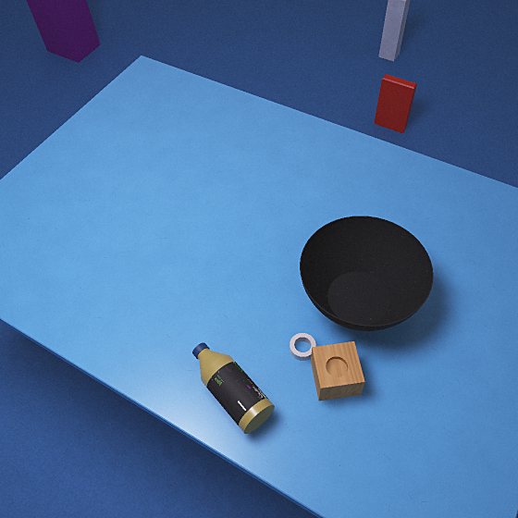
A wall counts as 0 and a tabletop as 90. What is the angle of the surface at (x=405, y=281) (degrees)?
33

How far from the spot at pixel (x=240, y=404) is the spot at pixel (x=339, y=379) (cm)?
17.6

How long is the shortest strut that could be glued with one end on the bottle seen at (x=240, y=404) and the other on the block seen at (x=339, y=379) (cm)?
8.2

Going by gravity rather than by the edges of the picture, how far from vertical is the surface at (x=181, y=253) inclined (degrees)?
90

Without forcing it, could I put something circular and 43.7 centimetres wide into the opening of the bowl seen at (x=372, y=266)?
no

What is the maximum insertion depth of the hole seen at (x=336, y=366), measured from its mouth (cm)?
1.0

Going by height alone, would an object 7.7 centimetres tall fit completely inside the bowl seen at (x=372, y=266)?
yes

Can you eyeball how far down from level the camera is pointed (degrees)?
56

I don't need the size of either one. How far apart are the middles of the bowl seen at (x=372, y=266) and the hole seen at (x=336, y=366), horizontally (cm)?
18.5

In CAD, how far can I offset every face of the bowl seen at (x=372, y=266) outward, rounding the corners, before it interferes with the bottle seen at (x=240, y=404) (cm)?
17.3

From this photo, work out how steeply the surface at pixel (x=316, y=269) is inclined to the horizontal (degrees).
59

